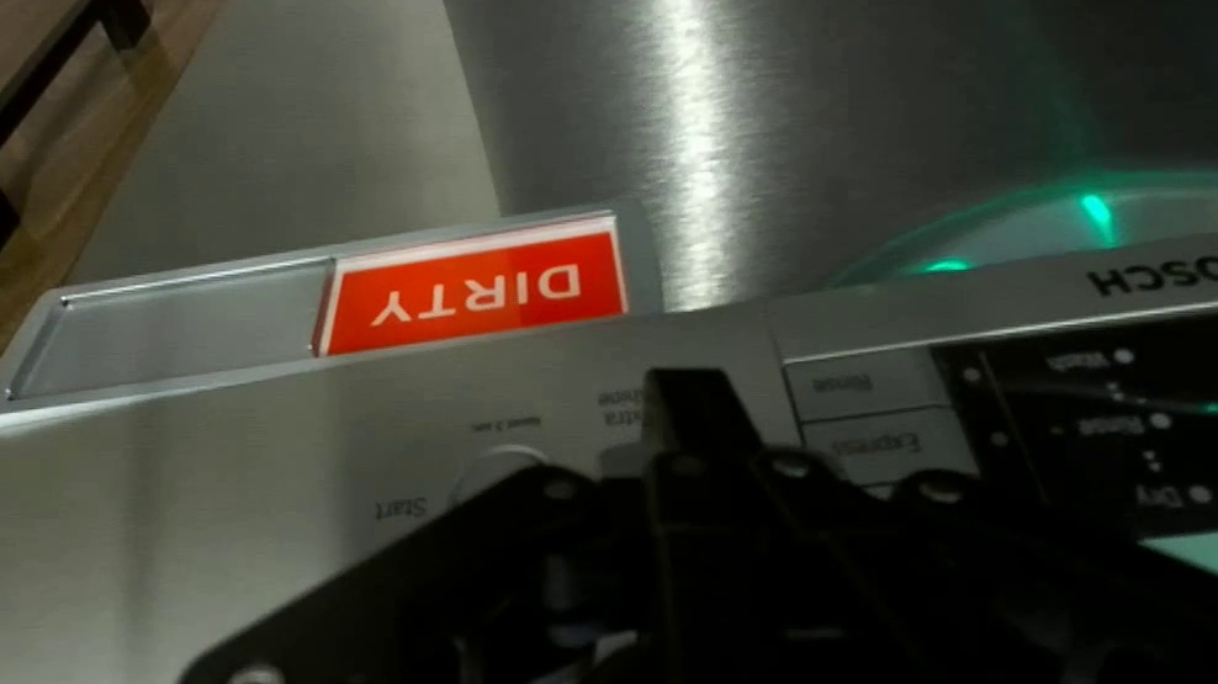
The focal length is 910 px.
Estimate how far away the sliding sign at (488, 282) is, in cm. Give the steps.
True span: about 7.8 cm
Opposite edges: (325, 306), (621, 264)
Span in pixels = sqrt((621 - 325)^2 + (306 - 264)^2) = 299 px
Distance from the camera = focal length * true span / span in pixels = 910 * 7.8 / 299 = 23.7 cm
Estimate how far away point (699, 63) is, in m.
0.319
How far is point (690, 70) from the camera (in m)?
0.317
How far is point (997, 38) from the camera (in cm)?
29.8
